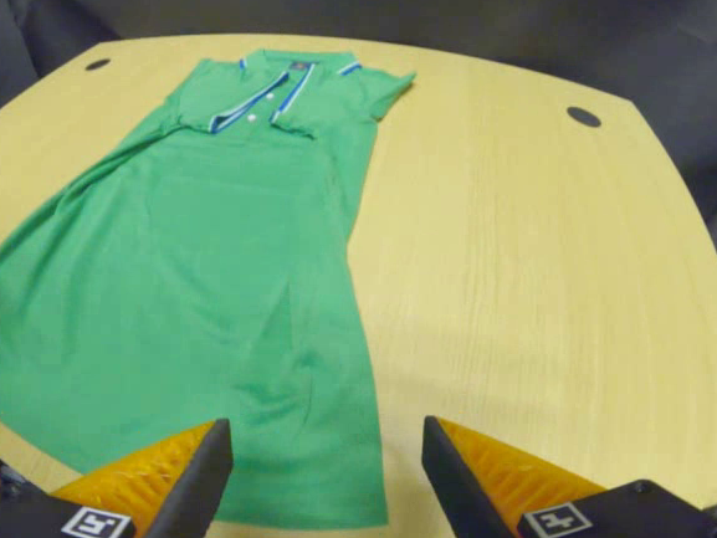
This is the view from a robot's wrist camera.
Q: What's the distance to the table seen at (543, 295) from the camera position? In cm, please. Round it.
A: 28
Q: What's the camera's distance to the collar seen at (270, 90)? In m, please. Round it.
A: 0.44
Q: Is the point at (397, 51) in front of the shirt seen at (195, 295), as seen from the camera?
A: no
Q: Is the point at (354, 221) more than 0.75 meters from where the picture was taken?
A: no
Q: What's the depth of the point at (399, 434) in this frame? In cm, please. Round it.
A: 22
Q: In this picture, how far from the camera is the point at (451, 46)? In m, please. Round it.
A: 0.56
